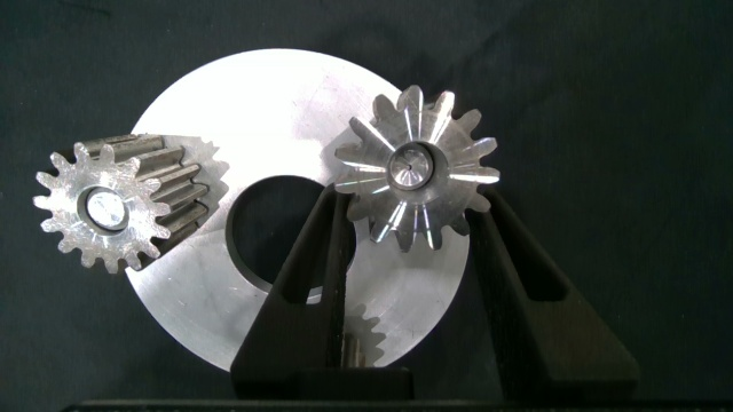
Q: Can you tell how far the gear bore at (x=108, y=206) is from the camera?
A: Approx. 11.0 cm
Q: Which is more close to camera, the spot at pixel (x=174, y=90) or the planetary gear at (x=415, y=172)?
A: The planetary gear at (x=415, y=172)
Q: Give me the depth of the spot at pixel (x=464, y=183).
A: Approx. 9.5 cm
